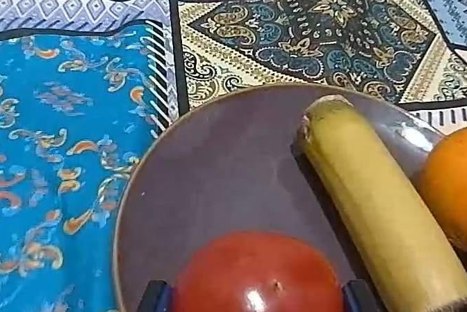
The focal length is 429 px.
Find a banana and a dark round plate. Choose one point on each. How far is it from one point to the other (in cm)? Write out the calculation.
Banana: pixel (381, 214), depth: about 16.6 cm
Dark round plate: pixel (204, 180), depth: about 18.6 cm
Offset across the image: about 7.4 cm
Depth offset = 18.6 - 16.6 = 2.0 cm
Distance = sqrt(offset across the image^2 + depth offset^2) = sqrt(7.4^2 + 2.0^2) = 7.7 cm
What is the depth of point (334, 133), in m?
0.188
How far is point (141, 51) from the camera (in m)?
0.236
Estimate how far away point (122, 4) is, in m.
0.273
